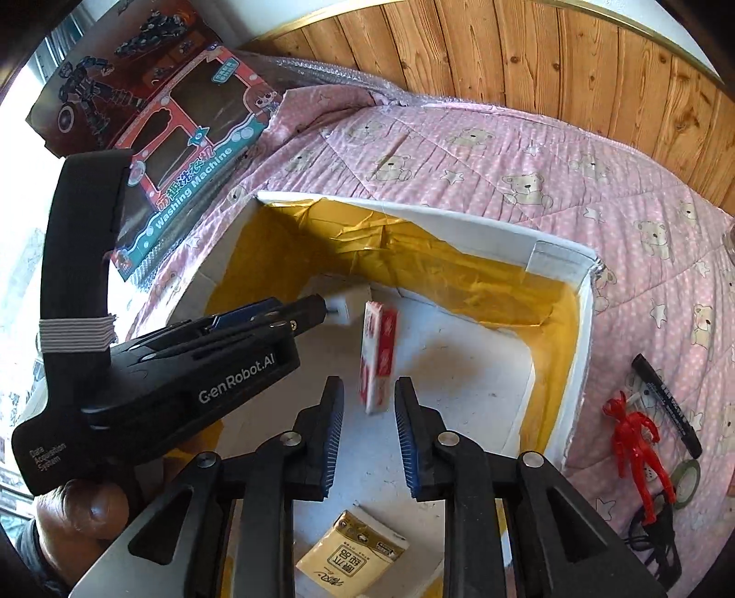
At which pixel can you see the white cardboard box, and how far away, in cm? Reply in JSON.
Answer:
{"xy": [557, 257], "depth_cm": 10.8}

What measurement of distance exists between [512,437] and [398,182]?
297mm

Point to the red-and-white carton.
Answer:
(378, 356)

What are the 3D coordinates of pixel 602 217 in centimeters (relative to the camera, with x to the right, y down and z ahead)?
(25.9, -10.5, 21.9)

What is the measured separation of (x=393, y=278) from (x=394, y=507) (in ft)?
0.588

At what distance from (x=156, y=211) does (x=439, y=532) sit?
2.083 feet

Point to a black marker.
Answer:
[665,405]

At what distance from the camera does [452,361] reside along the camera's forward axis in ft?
0.700

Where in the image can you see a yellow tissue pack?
(351, 556)

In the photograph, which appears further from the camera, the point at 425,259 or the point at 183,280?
the point at 183,280

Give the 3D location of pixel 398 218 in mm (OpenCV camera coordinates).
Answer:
(16, -50, 146)

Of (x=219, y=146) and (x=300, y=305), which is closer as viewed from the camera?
(x=300, y=305)

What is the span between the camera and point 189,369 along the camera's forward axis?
2.72 inches

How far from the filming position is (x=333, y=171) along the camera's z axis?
371 mm

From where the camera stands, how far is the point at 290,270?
24.7cm

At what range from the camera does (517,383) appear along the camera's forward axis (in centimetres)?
18.8

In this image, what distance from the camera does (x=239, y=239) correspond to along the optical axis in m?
0.189

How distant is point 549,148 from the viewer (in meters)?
0.278

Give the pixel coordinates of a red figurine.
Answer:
(636, 452)

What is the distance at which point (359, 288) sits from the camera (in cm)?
25.0

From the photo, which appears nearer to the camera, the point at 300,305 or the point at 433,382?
the point at 300,305

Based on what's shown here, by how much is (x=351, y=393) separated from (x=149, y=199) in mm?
538
